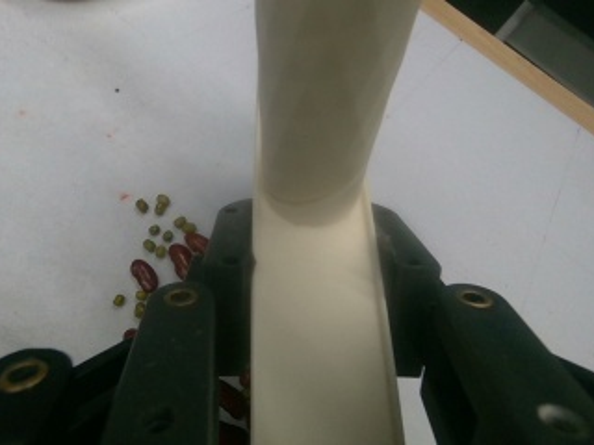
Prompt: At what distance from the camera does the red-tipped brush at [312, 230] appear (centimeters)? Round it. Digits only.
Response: 9

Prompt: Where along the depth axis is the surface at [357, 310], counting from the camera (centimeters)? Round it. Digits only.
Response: 8

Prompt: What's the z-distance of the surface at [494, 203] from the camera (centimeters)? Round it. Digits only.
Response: 25

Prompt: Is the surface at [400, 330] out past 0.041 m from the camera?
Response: yes

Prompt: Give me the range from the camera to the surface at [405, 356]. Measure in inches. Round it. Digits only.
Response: 3

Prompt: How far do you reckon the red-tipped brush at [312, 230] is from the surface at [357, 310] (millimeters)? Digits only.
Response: 21

